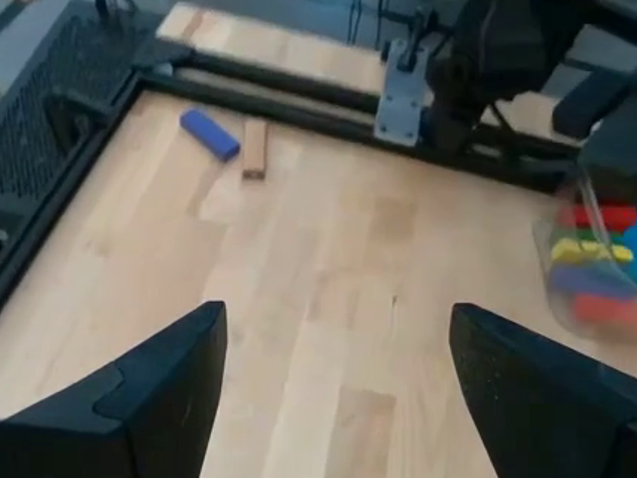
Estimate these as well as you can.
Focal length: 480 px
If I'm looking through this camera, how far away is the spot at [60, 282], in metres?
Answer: The spot at [60, 282] sits about 0.422 metres away.
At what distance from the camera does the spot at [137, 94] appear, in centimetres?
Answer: The camera is 55.8 centimetres from the spot at [137, 94].
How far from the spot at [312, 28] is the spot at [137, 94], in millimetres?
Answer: 1736 millimetres or so.
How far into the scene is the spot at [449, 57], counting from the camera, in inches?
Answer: The depth is 19.2 inches.
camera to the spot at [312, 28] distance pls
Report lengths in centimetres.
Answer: The depth is 211.5 centimetres.
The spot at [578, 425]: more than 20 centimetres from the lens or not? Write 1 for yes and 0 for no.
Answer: 0
